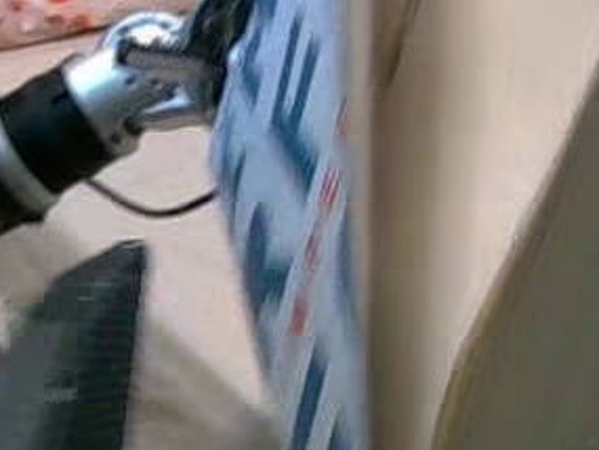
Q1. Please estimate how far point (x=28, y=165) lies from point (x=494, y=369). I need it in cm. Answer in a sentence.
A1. Taking depth into account, point (x=28, y=165) and point (x=494, y=369) are 36.5 cm apart.

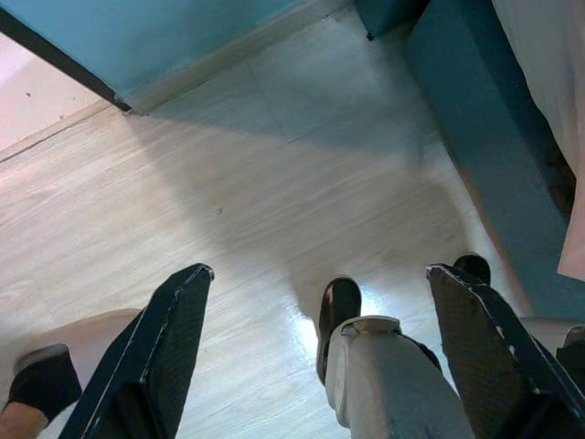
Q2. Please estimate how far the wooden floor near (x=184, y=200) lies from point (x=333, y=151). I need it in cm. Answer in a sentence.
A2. Taking depth into account, the wooden floor near (x=184, y=200) and point (x=333, y=151) are 27.8 cm apart.

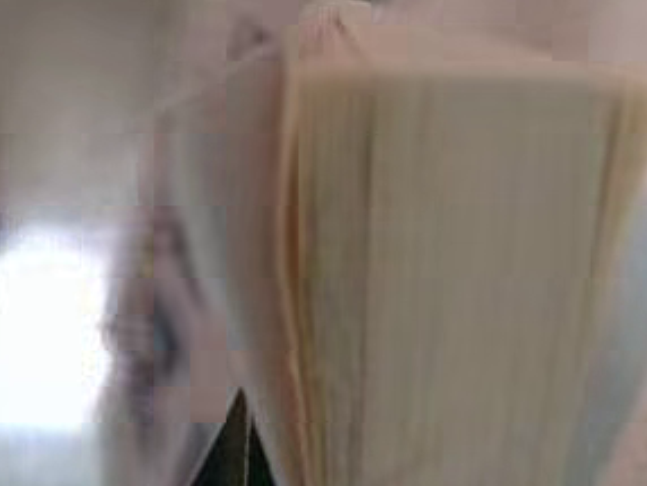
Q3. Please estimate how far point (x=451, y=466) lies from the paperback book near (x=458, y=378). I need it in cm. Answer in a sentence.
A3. Taking depth into account, point (x=451, y=466) and the paperback book near (x=458, y=378) are 0.6 cm apart.

